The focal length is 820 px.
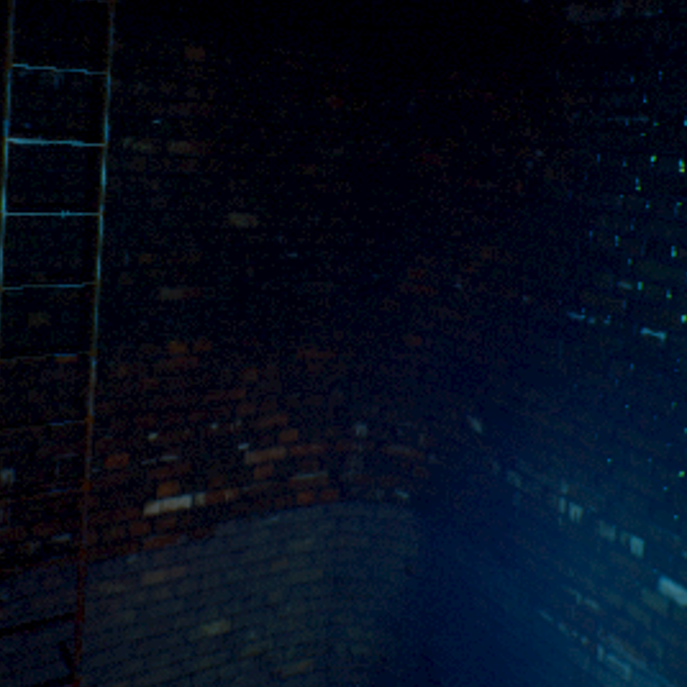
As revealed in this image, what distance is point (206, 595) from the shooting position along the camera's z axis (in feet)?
15.7

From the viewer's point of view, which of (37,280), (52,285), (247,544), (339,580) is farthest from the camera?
(339,580)

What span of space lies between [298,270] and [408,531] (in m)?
1.68

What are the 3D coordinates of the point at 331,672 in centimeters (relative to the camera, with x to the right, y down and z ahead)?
(-11, 187, 539)

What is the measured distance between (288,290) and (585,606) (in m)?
2.06

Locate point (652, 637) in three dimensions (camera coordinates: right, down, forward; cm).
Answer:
(130, 120, 400)

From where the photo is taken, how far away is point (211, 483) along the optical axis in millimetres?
4600

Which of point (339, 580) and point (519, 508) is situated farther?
point (339, 580)

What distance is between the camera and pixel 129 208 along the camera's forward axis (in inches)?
153

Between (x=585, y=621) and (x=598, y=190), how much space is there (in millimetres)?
2014

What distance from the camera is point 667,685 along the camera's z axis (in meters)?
3.97

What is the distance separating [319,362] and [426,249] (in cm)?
88

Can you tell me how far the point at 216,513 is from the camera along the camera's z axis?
15.3 feet

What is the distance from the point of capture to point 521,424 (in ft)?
14.7

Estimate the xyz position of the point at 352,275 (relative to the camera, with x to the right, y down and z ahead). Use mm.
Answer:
(36, -414, 4700)

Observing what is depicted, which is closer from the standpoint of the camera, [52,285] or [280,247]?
[52,285]

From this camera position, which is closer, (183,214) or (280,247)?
(183,214)

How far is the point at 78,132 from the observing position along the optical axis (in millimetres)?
3642

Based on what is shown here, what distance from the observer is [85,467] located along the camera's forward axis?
12.6ft

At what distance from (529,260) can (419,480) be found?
4.87 ft

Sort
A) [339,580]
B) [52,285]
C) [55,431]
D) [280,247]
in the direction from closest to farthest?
1. [52,285]
2. [55,431]
3. [280,247]
4. [339,580]

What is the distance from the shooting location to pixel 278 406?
4708 mm

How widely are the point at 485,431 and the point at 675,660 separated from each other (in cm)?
129
